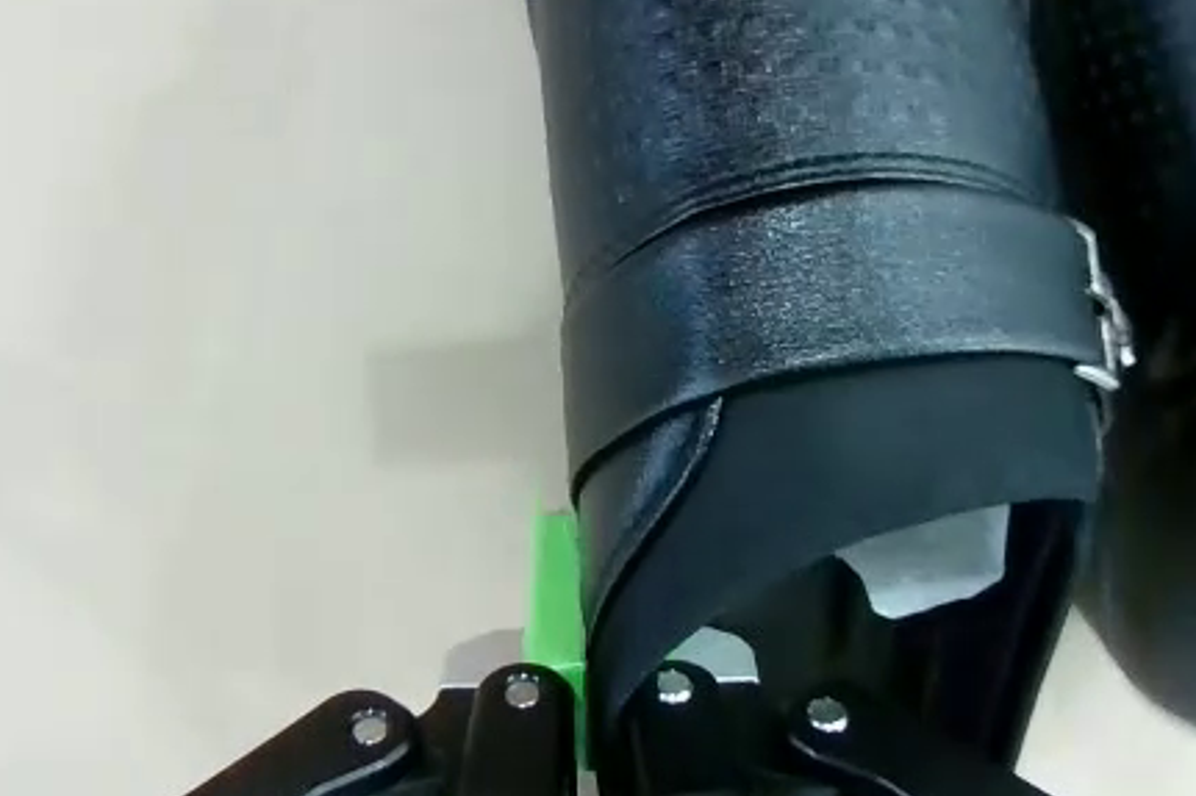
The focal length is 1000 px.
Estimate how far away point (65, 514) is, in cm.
22.0
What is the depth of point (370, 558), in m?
0.23
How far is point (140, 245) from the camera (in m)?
0.21
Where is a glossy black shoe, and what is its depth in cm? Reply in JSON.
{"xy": [828, 334], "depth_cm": 10.1}
